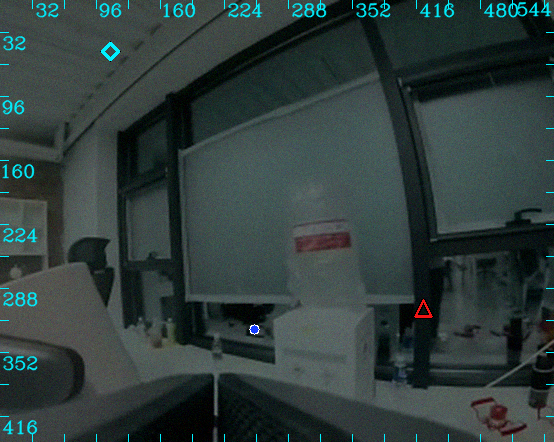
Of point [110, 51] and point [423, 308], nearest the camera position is point [423, 308].
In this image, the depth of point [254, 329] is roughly 180cm.
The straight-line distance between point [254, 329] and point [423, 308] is 110cm.
